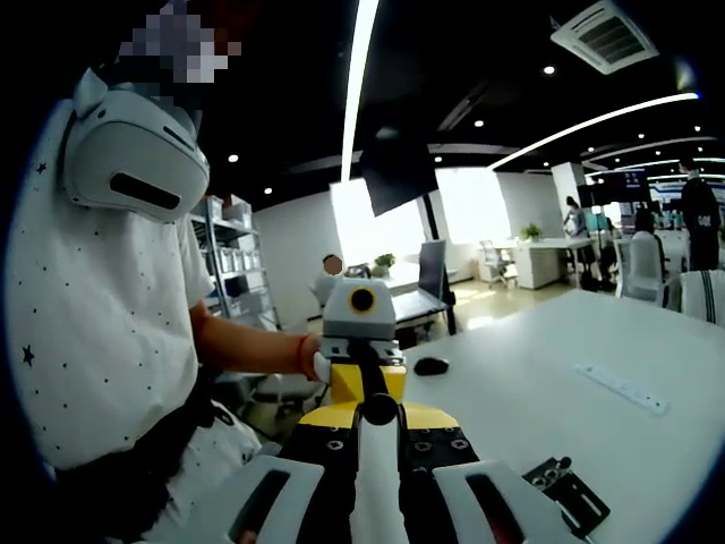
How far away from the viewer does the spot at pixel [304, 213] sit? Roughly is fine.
That's 4.5 m.
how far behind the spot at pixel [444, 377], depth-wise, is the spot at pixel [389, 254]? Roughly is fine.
Something like 2.9 m.
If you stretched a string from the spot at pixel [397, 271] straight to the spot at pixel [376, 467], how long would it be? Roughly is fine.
Somewhere around 3.3 m.
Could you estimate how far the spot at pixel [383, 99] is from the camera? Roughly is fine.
About 2.5 m.
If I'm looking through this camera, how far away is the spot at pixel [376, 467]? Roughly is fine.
It's about 0.3 m away.
